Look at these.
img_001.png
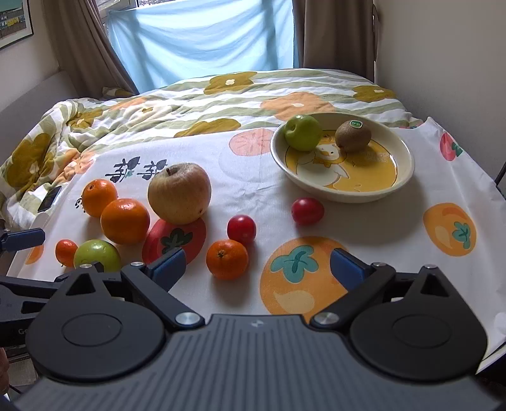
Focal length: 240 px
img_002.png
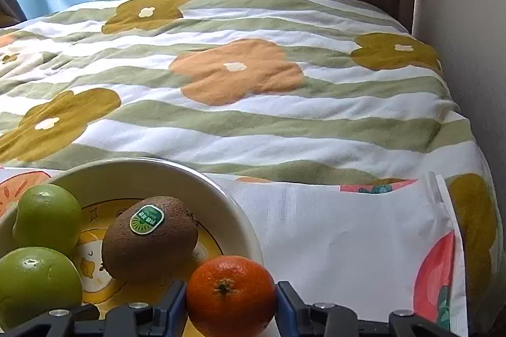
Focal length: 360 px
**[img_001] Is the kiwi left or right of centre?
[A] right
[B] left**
A

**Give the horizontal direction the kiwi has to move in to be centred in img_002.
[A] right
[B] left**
A

